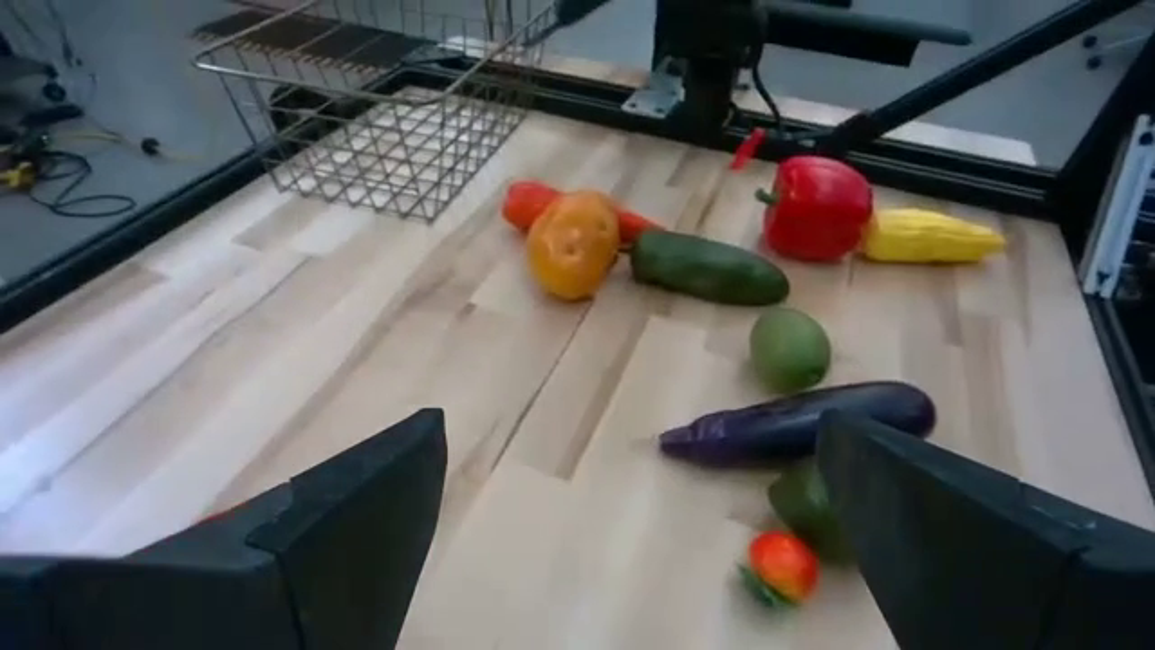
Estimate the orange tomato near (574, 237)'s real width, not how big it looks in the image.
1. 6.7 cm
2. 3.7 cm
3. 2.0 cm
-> 1. 6.7 cm
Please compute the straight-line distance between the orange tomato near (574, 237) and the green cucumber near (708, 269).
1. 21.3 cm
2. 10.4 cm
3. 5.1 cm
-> 2. 10.4 cm
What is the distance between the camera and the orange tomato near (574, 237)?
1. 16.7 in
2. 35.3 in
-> 1. 16.7 in
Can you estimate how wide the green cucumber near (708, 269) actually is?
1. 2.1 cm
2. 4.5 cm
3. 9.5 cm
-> 2. 4.5 cm
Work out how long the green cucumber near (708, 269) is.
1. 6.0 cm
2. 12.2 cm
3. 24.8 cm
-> 2. 12.2 cm
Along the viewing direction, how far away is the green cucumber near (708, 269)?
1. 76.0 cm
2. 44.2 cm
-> 2. 44.2 cm
